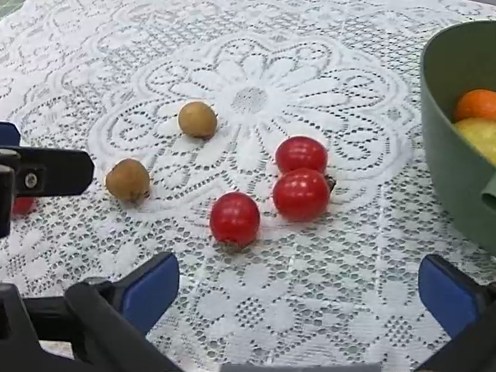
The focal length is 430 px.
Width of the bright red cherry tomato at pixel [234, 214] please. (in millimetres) 27 millimetres
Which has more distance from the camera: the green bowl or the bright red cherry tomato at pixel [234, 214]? The bright red cherry tomato
